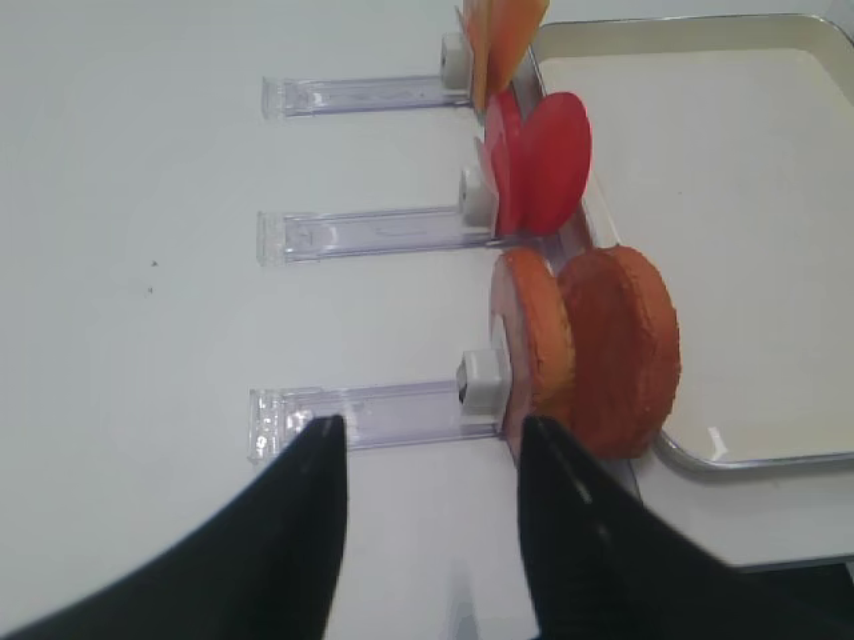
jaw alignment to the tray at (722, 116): 21.8 cm to the right and 1.3 cm up
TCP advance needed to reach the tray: 39.0 cm
